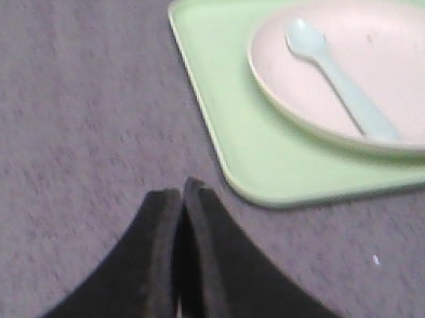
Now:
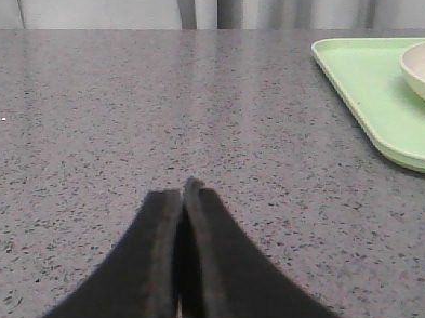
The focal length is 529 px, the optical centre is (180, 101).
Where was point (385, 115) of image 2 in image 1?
[233, 115]
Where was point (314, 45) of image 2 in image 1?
[170, 9]
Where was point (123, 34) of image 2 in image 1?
out of view
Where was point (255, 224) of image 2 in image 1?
hidden
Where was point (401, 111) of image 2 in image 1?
[248, 108]
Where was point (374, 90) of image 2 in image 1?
[226, 74]
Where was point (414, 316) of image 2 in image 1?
out of view
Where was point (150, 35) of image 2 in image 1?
out of view
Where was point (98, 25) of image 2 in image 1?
out of view
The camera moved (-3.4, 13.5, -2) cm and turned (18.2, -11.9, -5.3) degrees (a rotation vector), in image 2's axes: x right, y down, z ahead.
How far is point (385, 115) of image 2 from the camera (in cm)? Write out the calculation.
Same point in image 1: (233, 115)
Lens distortion: small
Without the rotation = (233, 115) rotated by (-18.2, 11.9, 5.3) degrees = (346, 307)
Parallax in y = 307 - 115 = 192 px
Pixels from centre = 307 - 101 = 206 px
Depth = (focal length * move down - pixels from centre * move ahead) / parallax = (529 * 13.5 - 206 * (-2)) / 192 = (7141.5 - (-412)) / 192 = 7553.5 / 192 = 39.3 cm
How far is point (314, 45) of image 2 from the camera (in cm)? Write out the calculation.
Same point in image 1: (170, 9)
Lens distortion: small
Without the rotation = (170, 9) rotated by (-18.2, 11.9, 5.3) degrees = (282, 183)
Parallax in y = 183 - 45 = 138 px
Pixels from centre = 183 - 101 = 82 px
Depth = (focal length * move down - pixels from centre * move ahead) / parallax = (529 * 13.5 - 82 * (-2)) / 138 = (7141.5 - (-164)) / 138 = 7305.5 / 138 = 52.9 cm
